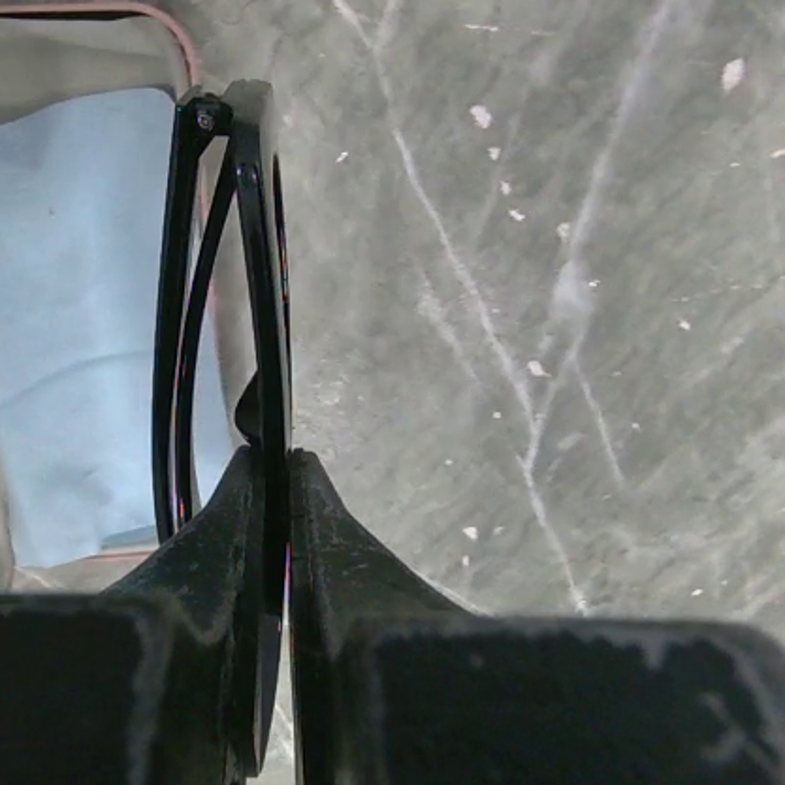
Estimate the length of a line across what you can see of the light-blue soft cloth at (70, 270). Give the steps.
Actual size ~ 13.9 cm
Endpoints: (38, 112), (126, 543)
Apparent size = sqrt((126 - 38)**2 + (543 - 112)**2) = 440 px
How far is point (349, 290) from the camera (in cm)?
22.2
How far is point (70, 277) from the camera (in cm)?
21.4
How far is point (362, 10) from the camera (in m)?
0.188
